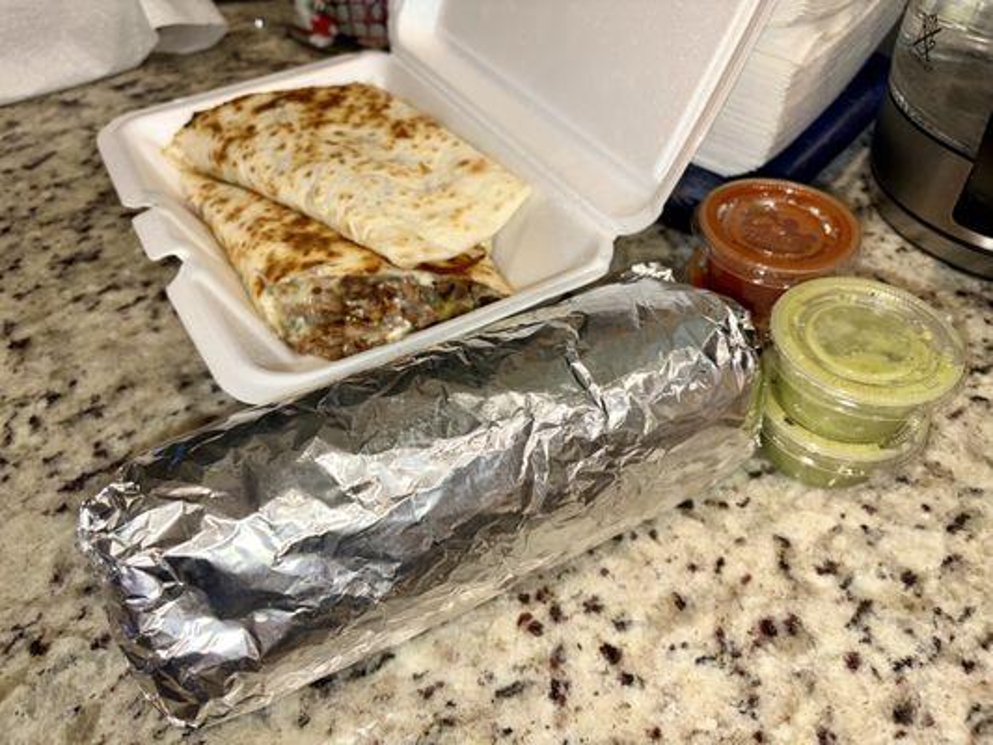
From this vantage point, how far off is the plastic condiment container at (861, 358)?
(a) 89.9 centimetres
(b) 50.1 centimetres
(b) 50.1 centimetres
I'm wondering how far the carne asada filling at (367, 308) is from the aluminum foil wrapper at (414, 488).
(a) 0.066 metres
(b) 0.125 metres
(b) 0.125 metres
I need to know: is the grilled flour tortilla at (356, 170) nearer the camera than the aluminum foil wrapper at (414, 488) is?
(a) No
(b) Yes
(a) No
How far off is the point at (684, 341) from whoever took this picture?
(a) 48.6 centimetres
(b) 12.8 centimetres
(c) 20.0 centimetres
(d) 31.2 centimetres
(a) 48.6 centimetres
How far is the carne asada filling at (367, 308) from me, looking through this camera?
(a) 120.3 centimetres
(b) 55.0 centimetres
(b) 55.0 centimetres
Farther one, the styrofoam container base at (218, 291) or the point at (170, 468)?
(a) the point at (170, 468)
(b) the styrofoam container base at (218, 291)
(b) the styrofoam container base at (218, 291)
